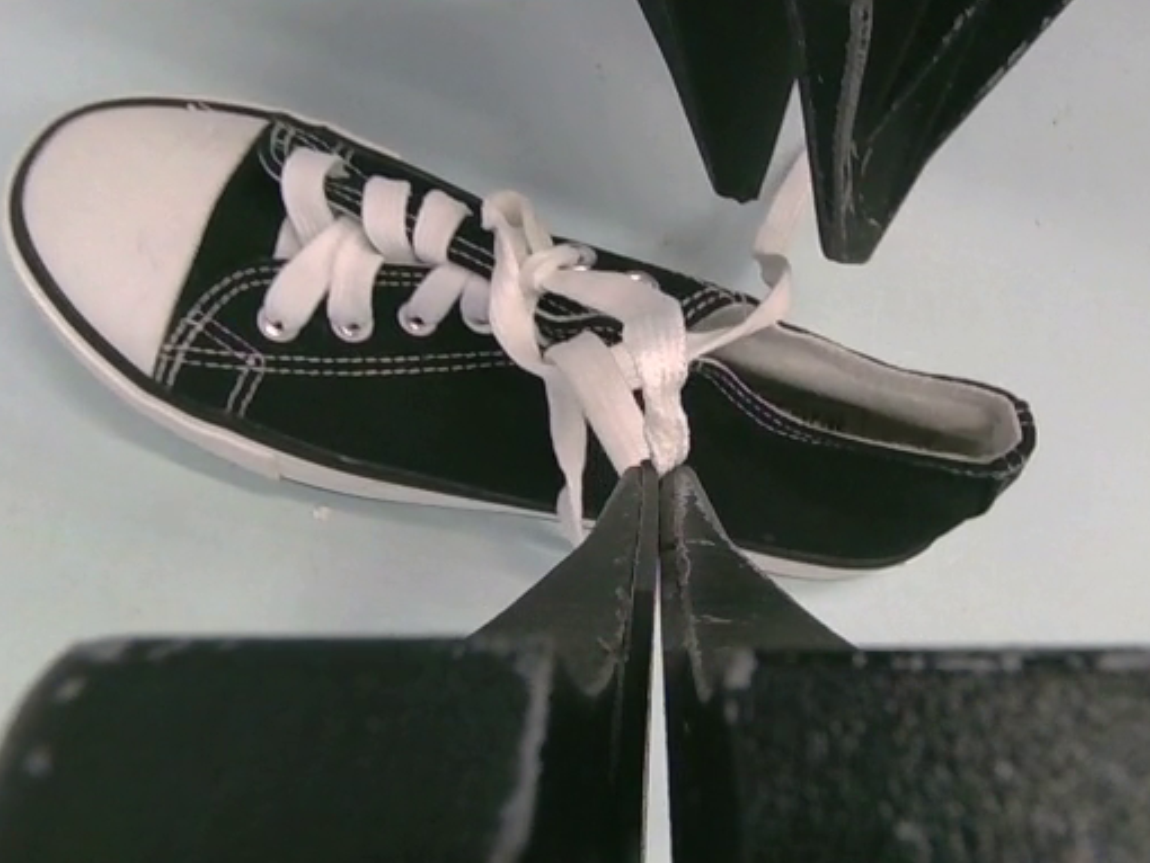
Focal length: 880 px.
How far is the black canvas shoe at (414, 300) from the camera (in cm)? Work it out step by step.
True span ≈ 24.2 cm
Edges: (8, 225), (1028, 414)
Span in pixels = sqrt((1028 - 8)^2 + (414 - 225)^2) = 1037 px
Distance from the camera = focal length * true span / span in pixels = 880 * 24.2 / 1037 = 20.5 cm
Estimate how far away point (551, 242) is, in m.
0.20
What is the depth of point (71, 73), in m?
0.26
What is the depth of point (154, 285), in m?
0.21
